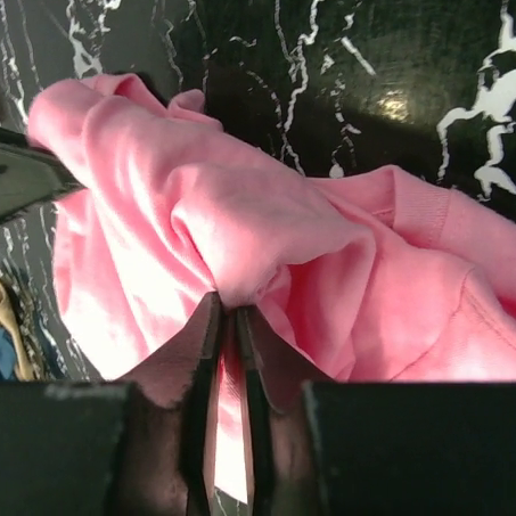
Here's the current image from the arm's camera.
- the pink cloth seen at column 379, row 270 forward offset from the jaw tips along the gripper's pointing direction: 0.013 m
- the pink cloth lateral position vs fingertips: Right: 0.053 m
